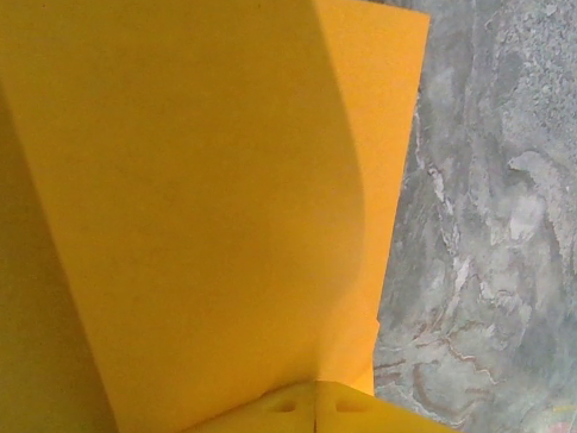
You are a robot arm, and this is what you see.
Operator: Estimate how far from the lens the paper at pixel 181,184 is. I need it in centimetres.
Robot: Seen from the camera, the paper at pixel 181,184 lies at a depth of 6.2 centimetres.
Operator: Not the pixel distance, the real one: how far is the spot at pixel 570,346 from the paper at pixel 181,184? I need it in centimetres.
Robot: A string stretched from the spot at pixel 570,346 to the paper at pixel 181,184 would measure 23.0 centimetres.
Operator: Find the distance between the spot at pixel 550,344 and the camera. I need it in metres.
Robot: Relative to the camera, the spot at pixel 550,344 sits at a depth of 0.196 metres.
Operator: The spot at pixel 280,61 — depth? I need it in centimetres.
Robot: The spot at pixel 280,61 lies at roughly 6.7 centimetres from the camera.
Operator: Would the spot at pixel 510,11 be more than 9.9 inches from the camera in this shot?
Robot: No
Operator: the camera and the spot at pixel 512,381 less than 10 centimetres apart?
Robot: No
